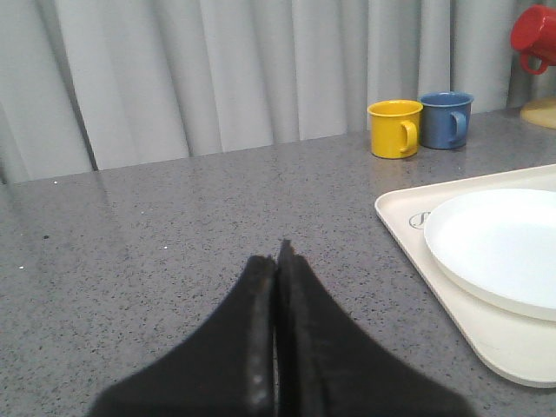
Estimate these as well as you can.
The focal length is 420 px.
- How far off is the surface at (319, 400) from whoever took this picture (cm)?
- Estimated at 6.3 cm.
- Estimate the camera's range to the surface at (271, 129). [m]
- The depth is 0.741 m.
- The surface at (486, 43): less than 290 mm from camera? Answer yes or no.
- No.
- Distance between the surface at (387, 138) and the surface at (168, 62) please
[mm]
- Around 363 mm.
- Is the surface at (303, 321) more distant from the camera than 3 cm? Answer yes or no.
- Yes.
